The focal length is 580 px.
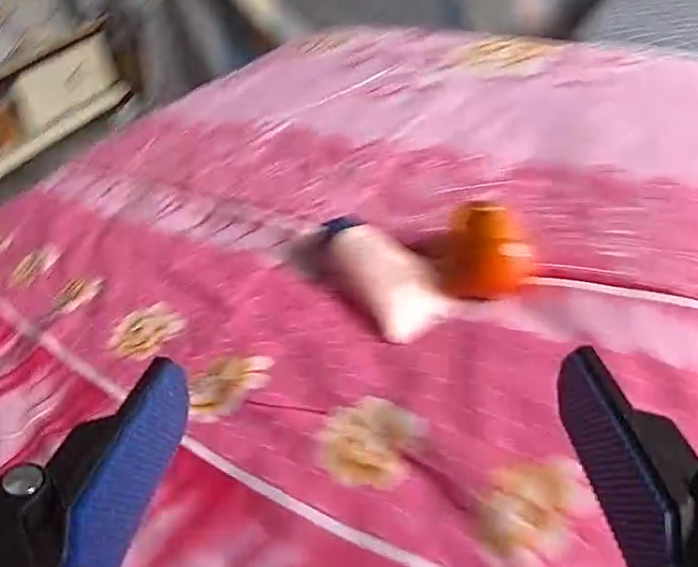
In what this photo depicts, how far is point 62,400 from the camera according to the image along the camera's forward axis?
309mm

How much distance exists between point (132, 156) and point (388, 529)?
49.6cm

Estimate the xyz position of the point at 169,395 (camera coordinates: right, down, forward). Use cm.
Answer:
(-3.5, 2.3, 10.9)

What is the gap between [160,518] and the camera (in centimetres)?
24.2

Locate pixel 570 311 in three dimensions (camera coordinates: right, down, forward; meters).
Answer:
(0.117, 0.017, 0.290)

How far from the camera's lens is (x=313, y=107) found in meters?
0.576

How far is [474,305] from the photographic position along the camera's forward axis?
12.40 inches

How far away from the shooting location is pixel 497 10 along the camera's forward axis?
1.375 meters

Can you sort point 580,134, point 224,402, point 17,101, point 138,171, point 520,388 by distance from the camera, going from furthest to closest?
point 17,101
point 138,171
point 580,134
point 224,402
point 520,388

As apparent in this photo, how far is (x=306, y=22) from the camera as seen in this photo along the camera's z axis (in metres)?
1.724

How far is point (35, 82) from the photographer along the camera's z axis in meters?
2.172

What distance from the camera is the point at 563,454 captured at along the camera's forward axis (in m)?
0.225

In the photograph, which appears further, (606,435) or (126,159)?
(126,159)

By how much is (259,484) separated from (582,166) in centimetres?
31.1

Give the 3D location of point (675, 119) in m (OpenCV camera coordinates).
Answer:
(0.274, -0.131, 0.412)

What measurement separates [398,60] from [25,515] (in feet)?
2.126

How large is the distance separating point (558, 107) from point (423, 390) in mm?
322

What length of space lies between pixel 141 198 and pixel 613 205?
1.296 ft

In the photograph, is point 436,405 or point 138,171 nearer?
point 436,405

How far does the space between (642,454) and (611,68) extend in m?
0.544

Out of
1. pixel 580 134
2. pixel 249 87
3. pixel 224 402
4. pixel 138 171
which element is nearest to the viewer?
pixel 224 402

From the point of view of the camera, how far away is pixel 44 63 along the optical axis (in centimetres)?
218.3
